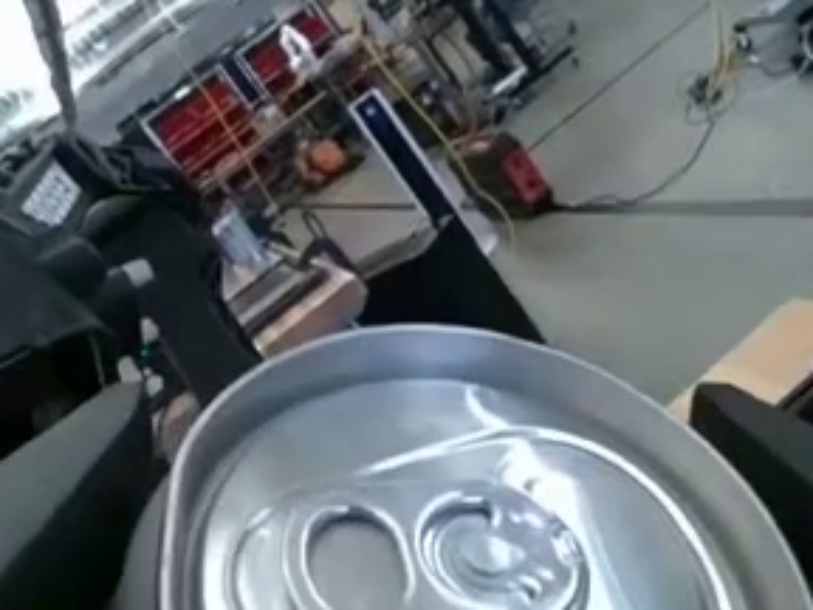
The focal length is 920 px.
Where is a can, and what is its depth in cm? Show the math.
Position in the image: (481, 583)
Edges: (159, 552), (789, 552)
Span in the image = 789 - 159 = 630 px
True span ≈ 5.4 cm
Distance = focal length × true span / span in the image = 920 × 5.4 / 630 = 7.9 cm
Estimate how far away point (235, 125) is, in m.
5.16
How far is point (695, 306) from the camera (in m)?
2.57
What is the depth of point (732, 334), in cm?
234.4
